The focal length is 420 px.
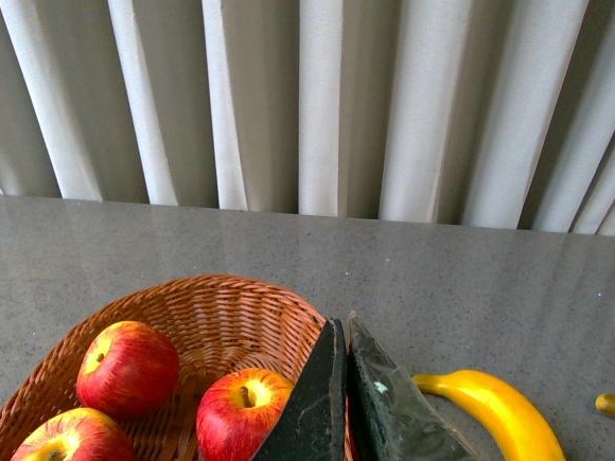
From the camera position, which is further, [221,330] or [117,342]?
[221,330]

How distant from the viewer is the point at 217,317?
41.6 centimetres

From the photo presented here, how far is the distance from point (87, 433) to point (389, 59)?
54.6cm

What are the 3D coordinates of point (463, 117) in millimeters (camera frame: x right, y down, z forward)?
(220, -160, 599)

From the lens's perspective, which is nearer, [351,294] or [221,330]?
[221,330]

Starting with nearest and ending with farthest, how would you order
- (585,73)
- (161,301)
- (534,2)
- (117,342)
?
(117,342) < (161,301) < (534,2) < (585,73)

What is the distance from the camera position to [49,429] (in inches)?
10.51

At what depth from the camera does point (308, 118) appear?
1.969 ft

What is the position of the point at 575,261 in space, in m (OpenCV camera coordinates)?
(0.372, 0.043, 0.586)

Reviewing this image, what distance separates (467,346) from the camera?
0.442 meters

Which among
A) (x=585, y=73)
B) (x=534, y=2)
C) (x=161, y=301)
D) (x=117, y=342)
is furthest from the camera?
(x=585, y=73)

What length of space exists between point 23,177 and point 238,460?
684 millimetres

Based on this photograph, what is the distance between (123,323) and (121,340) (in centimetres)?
2.3

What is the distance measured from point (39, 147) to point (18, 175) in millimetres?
62

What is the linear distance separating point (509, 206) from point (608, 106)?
0.176m

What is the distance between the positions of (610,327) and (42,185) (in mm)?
873

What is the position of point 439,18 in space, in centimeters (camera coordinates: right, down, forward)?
(16.0, -25.8, 51.8)

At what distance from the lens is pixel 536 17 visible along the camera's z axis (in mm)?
513

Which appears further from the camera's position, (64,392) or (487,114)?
(487,114)

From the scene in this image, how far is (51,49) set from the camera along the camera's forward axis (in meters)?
0.572

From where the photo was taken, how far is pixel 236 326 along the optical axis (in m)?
0.415

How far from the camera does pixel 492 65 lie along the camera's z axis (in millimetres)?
571

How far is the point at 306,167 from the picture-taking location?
0.647m
